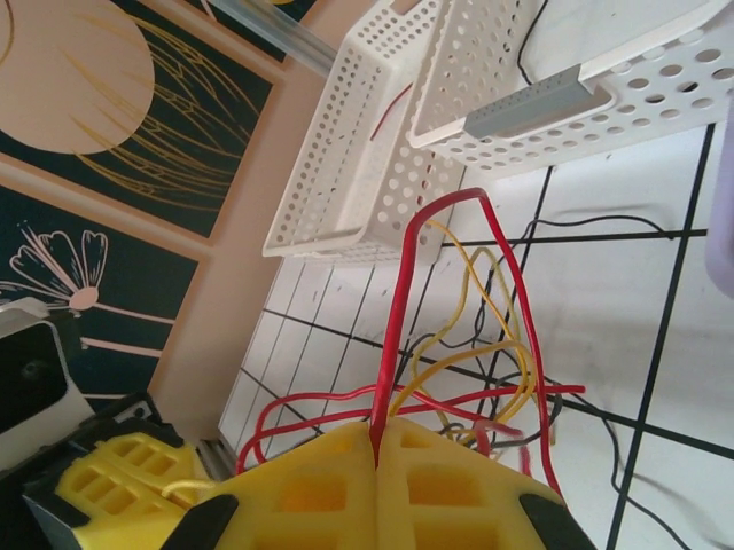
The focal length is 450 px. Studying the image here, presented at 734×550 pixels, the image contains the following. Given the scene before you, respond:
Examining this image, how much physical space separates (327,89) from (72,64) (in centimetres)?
39.7

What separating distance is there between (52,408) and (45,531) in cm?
5.3

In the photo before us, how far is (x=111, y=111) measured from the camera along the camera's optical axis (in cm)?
69.6

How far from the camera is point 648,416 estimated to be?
213mm

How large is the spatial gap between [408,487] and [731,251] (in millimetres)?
130

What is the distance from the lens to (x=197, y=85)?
75.8 centimetres

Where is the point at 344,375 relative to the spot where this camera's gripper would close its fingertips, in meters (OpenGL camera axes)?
(-0.024, -0.061, -0.361)

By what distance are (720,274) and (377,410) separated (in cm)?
11.7

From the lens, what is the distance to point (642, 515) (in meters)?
0.200

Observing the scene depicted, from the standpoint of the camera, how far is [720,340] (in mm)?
199

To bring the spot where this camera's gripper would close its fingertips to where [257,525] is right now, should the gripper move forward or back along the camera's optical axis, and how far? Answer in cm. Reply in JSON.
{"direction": "back", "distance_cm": 3.5}

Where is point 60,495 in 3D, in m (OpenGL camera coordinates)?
(-0.117, -0.083, -0.171)

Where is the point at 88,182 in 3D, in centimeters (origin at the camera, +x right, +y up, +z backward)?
(-42.2, 14.8, -68.3)

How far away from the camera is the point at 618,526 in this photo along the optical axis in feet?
0.676

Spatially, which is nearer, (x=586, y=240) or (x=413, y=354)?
(x=586, y=240)

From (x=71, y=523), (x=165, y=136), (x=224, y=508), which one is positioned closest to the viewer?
(x=224, y=508)

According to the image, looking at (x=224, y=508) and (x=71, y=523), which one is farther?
(x=71, y=523)

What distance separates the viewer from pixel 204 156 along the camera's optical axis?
76.6cm

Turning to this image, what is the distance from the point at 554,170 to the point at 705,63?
4.92 inches

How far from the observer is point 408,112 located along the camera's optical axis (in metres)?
0.365

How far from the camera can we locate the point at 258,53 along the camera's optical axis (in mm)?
807

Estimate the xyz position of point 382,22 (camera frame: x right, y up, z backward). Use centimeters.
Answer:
(2.0, 32.6, -56.9)

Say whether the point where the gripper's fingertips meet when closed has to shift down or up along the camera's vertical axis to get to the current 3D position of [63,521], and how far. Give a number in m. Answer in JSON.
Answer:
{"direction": "down", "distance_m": 0.052}

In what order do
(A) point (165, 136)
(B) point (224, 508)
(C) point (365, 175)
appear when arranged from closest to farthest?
(B) point (224, 508)
(C) point (365, 175)
(A) point (165, 136)

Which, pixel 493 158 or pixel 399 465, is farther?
pixel 493 158

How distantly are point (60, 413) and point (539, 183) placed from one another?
12.62 inches

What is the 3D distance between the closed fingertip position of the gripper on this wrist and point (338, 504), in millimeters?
22
